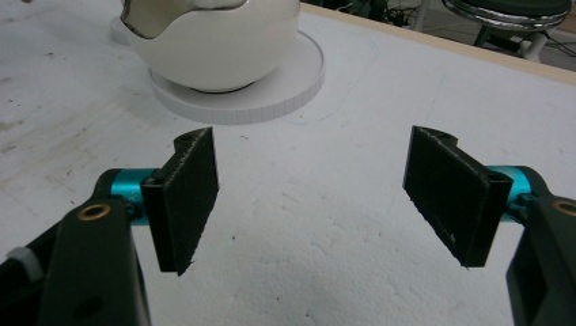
What is the depth value of the white foam mat @ (326, 270)?
A. 16.2 cm B. 31.9 cm
A.

Estimate the camera's range to the spot at (488, 144).
A. 34.7 cm B. 23.1 cm
B.

Depth of the spot at (378, 270) from the viewer?
A. 10.0 cm B. 16.2 cm
B.

Compute the depth of the spot at (228, 205) in camera coordinates.
A. 34.0 cm B. 18.9 cm C. 10.5 cm D. 5.9 cm
B.

